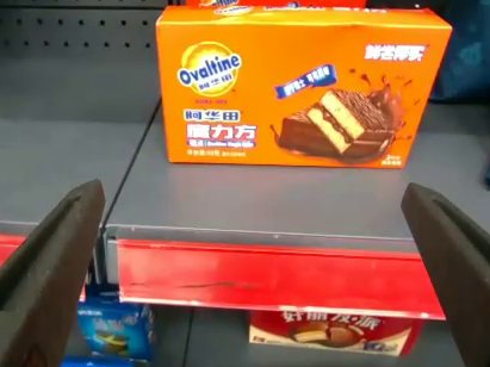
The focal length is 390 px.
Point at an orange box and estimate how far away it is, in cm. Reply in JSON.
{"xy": [297, 82], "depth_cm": 26.2}
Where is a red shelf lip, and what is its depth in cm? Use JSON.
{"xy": [188, 273], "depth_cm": 24.4}
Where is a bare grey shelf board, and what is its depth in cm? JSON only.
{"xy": [231, 362], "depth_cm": 63.0}
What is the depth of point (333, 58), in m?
0.252
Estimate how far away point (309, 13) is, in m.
0.245
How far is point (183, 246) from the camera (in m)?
0.240
